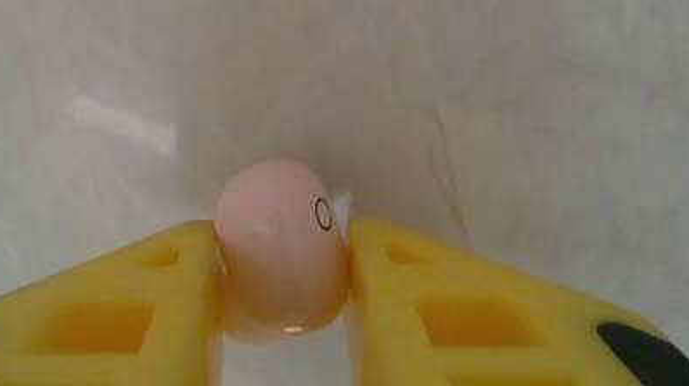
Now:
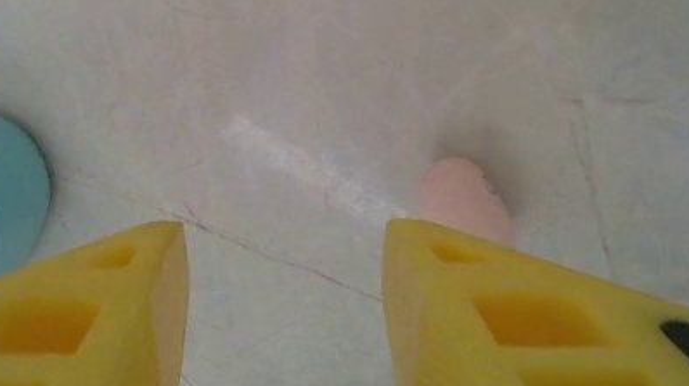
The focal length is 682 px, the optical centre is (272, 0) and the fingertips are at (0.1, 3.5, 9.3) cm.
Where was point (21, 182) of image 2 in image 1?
out of view
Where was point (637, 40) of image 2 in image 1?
[501, 27]
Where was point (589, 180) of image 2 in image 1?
[453, 207]
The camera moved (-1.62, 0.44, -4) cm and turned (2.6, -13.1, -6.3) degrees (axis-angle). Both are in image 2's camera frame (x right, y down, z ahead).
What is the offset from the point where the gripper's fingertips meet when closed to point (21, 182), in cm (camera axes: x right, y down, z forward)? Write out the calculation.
Same point in image 1: out of view, so can't triangulate
Estimated depth ≈ 17.0 cm
Right of the camera = (x - centre x) * depth / focal length = (21 - 272) * 17.0 / 682 = -6.3 cm
Down from the camera = (y - centre y) * depth / focal length = (182 - 0) * 17.0 / 682 = 4.5 cm
From the fingertips = (right, down, depth) - fingertips = (-6.3, 4.5, 17.0) - (0.1, 3.5, 9.3) = (-6.4, 1.0, 7.7) cm
Between the fingers? no
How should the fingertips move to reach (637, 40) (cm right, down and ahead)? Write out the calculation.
Same point in image 1: (501, 27)
Lens distortion: small
Corrected for the turn = (501, 27) rotated by (-2.6, 13.1, 6.3) degrees = (687, 100)
Parallax in y = 100 - 40 = 60 px
Pixels from centre = 100 - 0 = 100 px
Depth = (focal length * move down - pixels from centre * move ahead) / parallax = (682 * 0.44 - 100 * (-4)) / 60 = (300.08 - (-400)) / 60 = 700.08 / 60 = 11.7 cm
Right of the camera = (x - centre x) * depth / focal length = (637 - 272) * 11.7 / 682 = 6.3 cm
Down from the camera = (y - centre y) * depth / focal length = (40 - 0) * 11.7 / 682 = 0.7 cm
From the fingertips = (right, down, depth) - fingertips = (6.3, 0.7, 11.7) - (0.1, 3.5, 9.3) = (6.2, -2.8, 2.4) cm
Between the fingers? no
